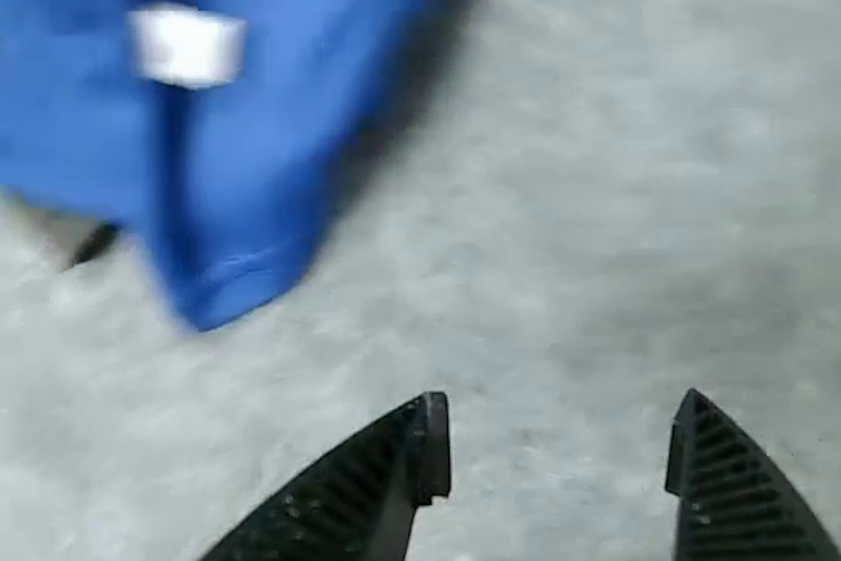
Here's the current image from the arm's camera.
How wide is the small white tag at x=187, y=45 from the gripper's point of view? 29 millimetres
